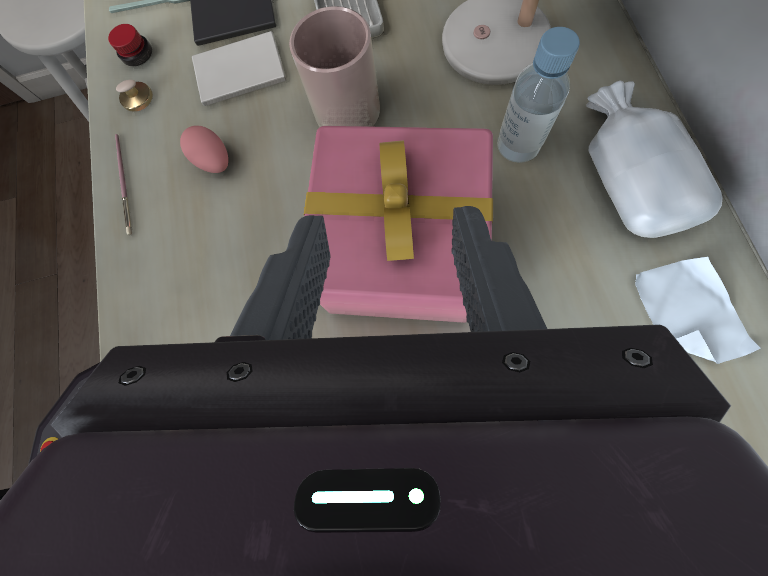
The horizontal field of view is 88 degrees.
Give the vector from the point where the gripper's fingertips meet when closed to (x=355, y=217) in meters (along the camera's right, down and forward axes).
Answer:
(-0.023, -0.030, 0.134)

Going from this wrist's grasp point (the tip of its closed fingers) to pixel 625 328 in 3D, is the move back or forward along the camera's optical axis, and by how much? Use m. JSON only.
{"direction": "back", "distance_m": 0.087}

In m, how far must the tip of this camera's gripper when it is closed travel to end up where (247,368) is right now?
0.100

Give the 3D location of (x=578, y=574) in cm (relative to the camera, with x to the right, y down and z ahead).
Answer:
(2.2, 3.2, 4.4)

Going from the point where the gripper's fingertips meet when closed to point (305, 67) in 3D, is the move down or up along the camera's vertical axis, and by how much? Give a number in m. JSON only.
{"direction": "up", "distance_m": 0.167}

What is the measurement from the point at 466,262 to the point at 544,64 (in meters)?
0.253

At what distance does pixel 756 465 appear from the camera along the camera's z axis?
53mm

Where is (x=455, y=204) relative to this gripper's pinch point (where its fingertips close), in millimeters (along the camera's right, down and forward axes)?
(50, -39, 129)

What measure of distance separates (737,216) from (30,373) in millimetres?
1647

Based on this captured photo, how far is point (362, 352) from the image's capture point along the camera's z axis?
7.6 centimetres

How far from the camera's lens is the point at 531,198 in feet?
1.300

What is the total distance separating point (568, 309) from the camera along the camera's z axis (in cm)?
36.5

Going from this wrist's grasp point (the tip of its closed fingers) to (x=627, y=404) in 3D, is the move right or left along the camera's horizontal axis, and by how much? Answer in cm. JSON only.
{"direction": "right", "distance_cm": 3.6}

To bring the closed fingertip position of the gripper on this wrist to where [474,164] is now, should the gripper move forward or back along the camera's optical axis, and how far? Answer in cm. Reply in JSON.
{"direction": "forward", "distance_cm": 13.8}

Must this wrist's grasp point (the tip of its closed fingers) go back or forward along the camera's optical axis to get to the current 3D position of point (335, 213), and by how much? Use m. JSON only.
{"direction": "forward", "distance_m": 0.135}

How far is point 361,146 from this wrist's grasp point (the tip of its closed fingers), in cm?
17.5

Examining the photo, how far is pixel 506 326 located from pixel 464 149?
24.0 centimetres

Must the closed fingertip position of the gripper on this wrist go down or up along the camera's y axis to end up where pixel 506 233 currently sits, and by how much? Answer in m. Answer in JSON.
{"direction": "up", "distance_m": 0.031}

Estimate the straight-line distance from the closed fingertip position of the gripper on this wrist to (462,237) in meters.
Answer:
0.037

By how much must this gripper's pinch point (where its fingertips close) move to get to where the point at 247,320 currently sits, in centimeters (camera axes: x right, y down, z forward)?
(-3.9, 3.1, -5.6)
